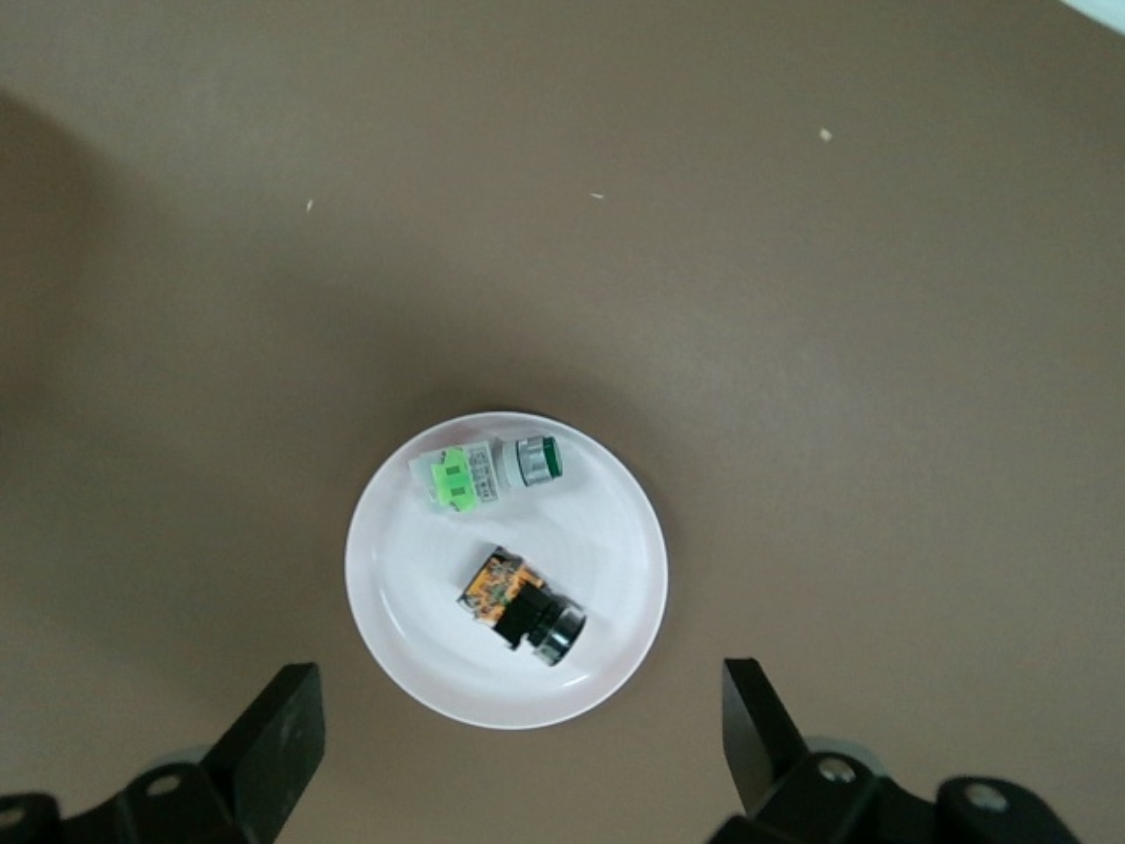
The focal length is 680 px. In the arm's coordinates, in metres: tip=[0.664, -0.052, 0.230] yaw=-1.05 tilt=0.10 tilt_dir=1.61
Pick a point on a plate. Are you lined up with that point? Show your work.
Plate: pixel (584, 528)
Where the gripper would land: (579, 499)
Gap right in the picture: about 0.003 m
Gap up in the picture: about -0.017 m
Picture right, in the arm's axes = (cos(yaw), sin(yaw)) = (cos(-1.05), sin(-1.05)) = (0.498, -0.867)
Picture up, in the arm's axes = (-sin(yaw), cos(yaw)) = (0.867, 0.498)
Move = gap right * picture right + gap up * picture up = 0.003 * (0.498, -0.867) + (-0.017) * (0.867, 0.498) = (-0.013, -0.011) m
New position = tip + move = (0.664, -0.052) + (-0.013, -0.011) = (0.651, -0.063) m
Length of the move = sqrt((-0.013)^2 + (-0.011)^2) = 0.017 m
Lined up (within 0.02 m)? 0.017 < 0.02, so yes
